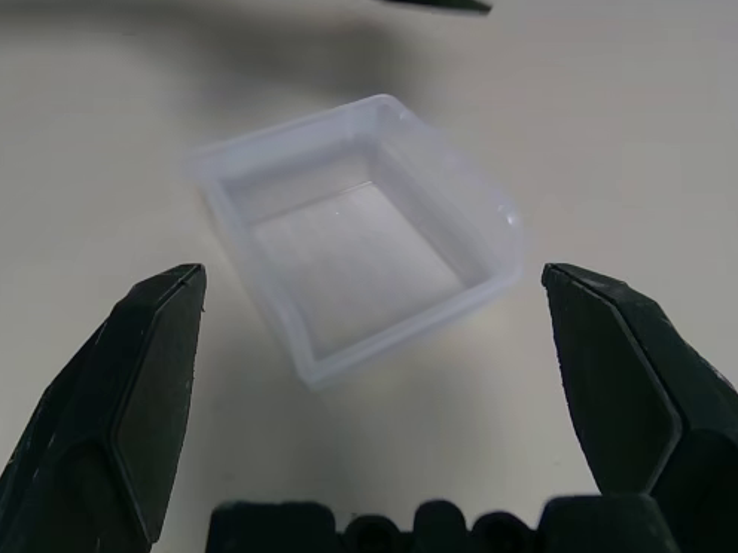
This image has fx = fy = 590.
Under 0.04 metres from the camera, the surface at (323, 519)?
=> No.
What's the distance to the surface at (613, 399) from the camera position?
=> The camera is 9.9 centimetres from the surface at (613, 399).
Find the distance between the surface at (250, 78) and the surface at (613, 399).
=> Estimated: 30.9 centimetres.
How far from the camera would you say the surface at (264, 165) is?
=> It's 27.9 centimetres away.
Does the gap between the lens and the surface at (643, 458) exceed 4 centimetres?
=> Yes.
